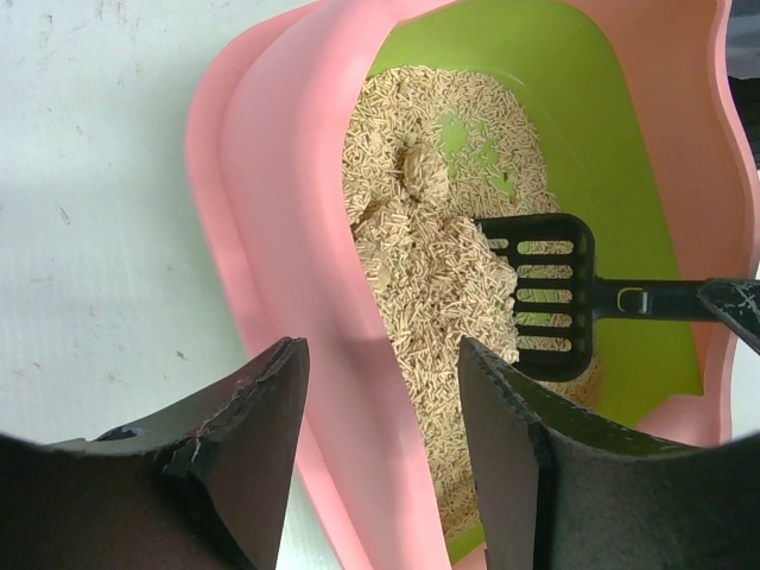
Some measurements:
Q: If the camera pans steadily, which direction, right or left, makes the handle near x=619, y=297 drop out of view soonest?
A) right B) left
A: B
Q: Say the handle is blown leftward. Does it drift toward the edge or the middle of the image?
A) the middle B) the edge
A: A
